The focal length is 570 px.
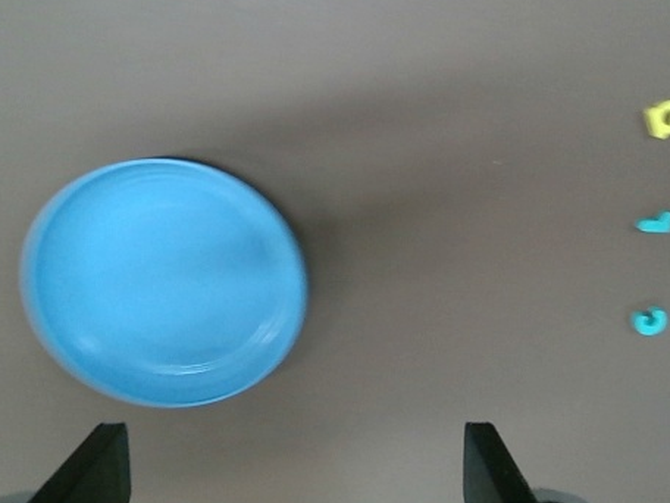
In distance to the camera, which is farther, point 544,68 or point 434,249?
point 434,249

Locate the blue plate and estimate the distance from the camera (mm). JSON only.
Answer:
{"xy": [162, 284], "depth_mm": 433}

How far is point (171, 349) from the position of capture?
0.452 metres

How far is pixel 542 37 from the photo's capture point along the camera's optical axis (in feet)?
1.290

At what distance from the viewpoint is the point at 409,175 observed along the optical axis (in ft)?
1.385

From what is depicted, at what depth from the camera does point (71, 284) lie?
1.389ft

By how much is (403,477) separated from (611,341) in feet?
0.712

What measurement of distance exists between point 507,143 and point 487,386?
0.208 meters

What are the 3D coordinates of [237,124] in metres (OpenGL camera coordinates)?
(-0.069, 0.090, -0.400)

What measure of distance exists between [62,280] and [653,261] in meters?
0.463

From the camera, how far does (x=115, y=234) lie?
1.368 feet

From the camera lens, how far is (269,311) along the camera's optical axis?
441 mm

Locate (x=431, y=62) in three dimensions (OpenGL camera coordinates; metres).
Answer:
(0.068, 0.133, -0.394)

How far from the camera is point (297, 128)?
40.4 cm

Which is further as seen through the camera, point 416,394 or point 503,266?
point 416,394

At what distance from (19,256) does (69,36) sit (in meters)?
0.167

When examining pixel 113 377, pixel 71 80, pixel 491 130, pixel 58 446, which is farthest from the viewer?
pixel 58 446

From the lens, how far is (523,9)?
0.386 m
